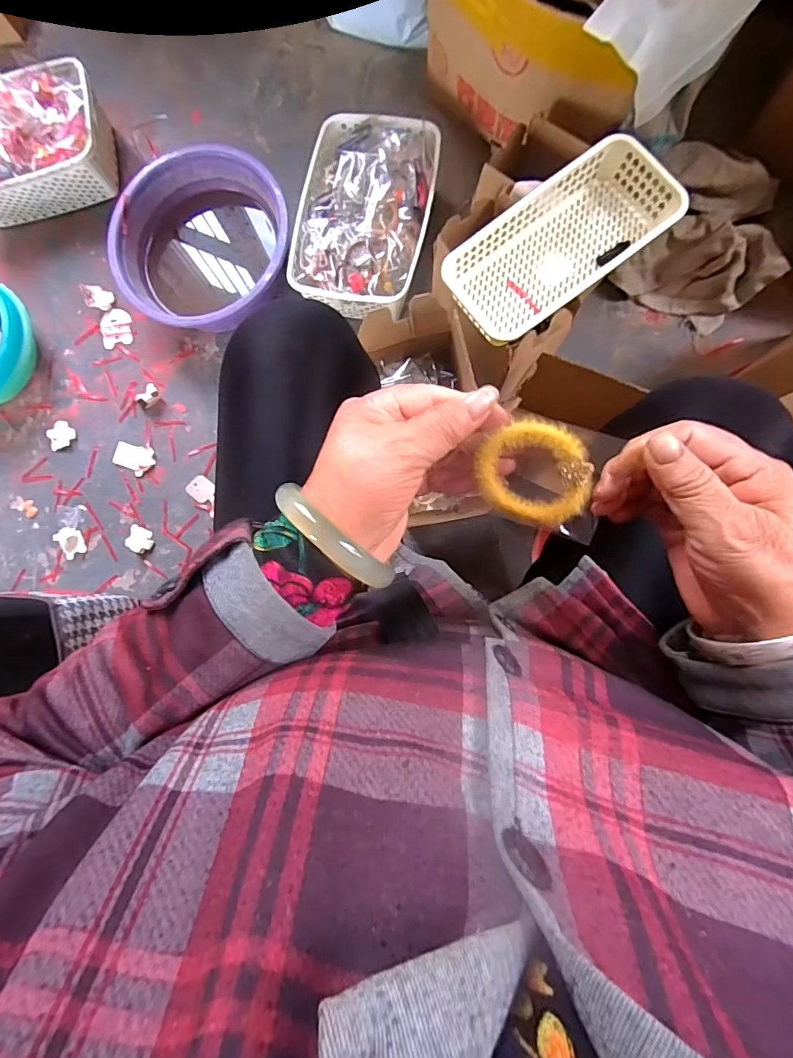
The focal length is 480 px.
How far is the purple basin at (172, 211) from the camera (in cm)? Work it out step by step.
Edge pixels: (198, 145), (198, 331)
Real span ≈ 31.5 cm
Span in pixels = 331 − 145 = 186 px
Depth = focal length × real span / span in pixels = 480 × 31.5 / 186 = 81.3 cm
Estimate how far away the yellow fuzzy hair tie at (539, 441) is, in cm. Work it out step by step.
Edge pixels: (473, 472), (594, 472)
Real span ≈ 6.4 cm
Span in pixels = 594 − 473 = 121 px
Depth = focal length × real span / span in pixels = 480 × 6.4 / 121 = 25.4 cm
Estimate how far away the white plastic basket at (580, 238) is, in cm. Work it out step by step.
Edge pixels: (463, 312), (661, 164)
Real span ≈ 30.0 cm
Span in pixels = √((661 − 463)² + (312 − 164)²) = 247 px
Depth = focal length × real span / span in pixels = 480 × 30.0 / 247 = 58.3 cm
